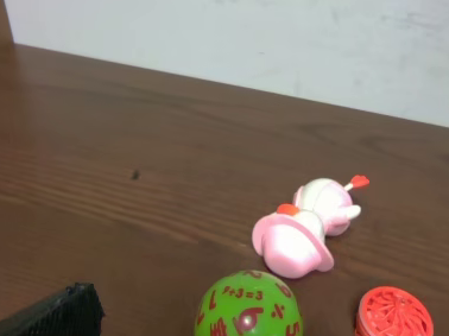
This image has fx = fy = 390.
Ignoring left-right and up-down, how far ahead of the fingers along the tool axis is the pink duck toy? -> ~173 mm
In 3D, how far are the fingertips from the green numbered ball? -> ~123 mm
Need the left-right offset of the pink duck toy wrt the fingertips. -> Right: 11 mm
